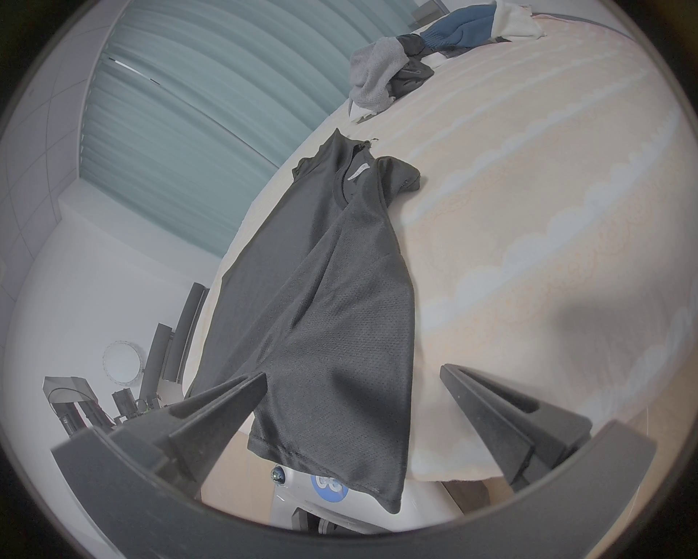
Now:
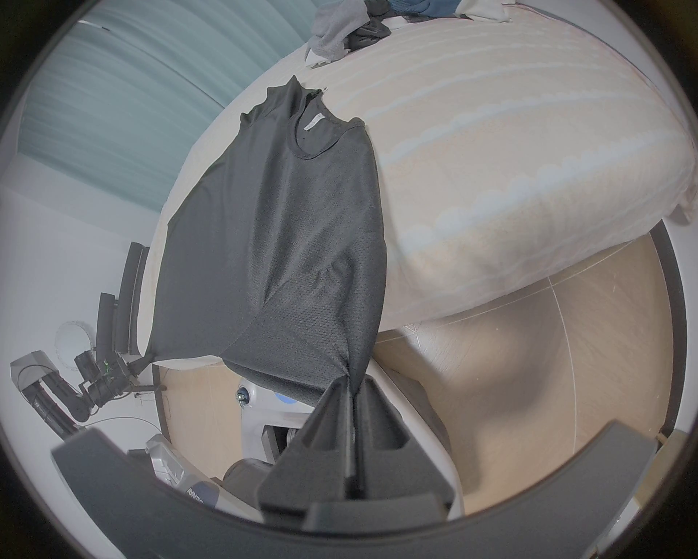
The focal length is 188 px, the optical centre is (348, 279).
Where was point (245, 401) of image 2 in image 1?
[281, 481]
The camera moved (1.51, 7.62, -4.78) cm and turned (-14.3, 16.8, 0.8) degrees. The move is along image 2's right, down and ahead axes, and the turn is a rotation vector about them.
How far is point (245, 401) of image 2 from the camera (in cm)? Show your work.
Match in image 1: (281, 481)
Lens distortion: too large to triangulate
Estimated depth ≈ 36.2 cm
